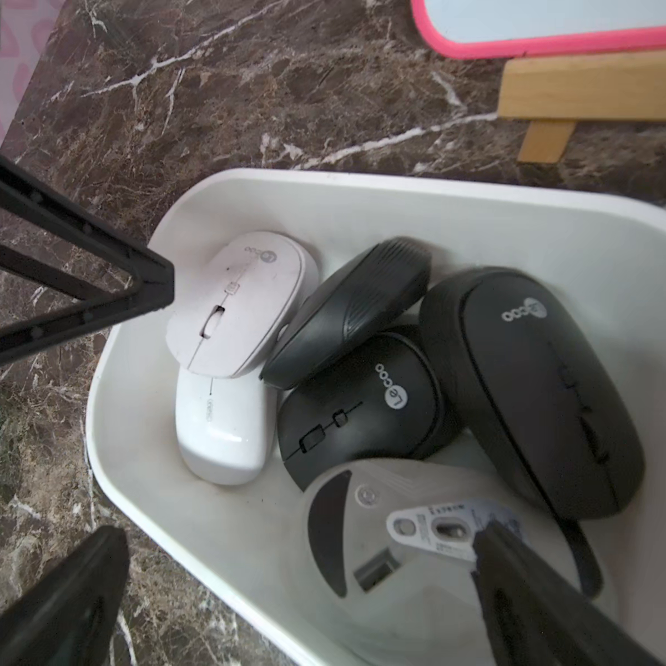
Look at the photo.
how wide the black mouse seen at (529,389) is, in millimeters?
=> 54mm.
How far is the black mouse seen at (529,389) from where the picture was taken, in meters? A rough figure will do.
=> 0.14m.
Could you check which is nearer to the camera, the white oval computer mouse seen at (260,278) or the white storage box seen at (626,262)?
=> The white storage box.
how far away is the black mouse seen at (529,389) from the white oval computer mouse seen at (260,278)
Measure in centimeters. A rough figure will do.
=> 13cm.
